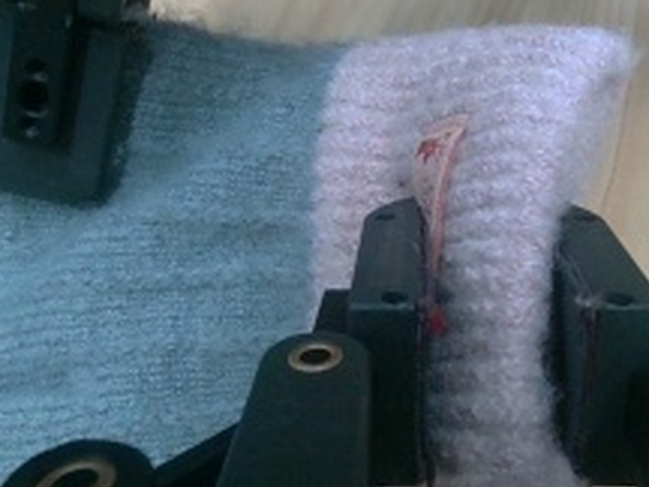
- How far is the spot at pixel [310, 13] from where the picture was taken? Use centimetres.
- I'd estimate 22.3 cm.
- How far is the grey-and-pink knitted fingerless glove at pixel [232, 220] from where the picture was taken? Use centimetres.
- I'd estimate 14.0 cm.
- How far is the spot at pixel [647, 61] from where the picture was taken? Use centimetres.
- I'd estimate 17.1 cm.
